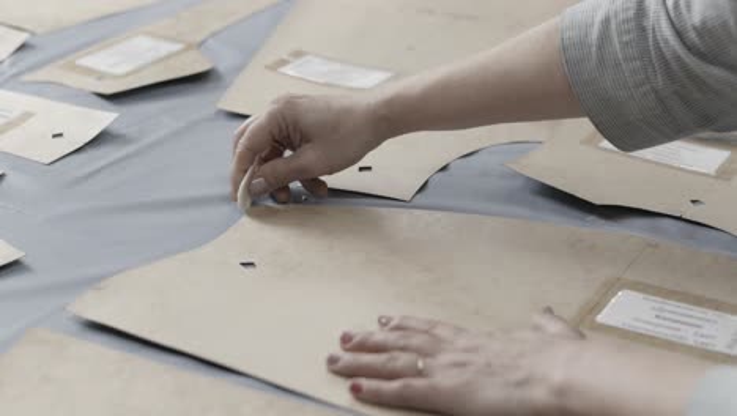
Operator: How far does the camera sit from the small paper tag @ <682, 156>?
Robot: Approximately 1366 mm.
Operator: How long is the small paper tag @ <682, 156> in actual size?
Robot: Approximately 100 mm.
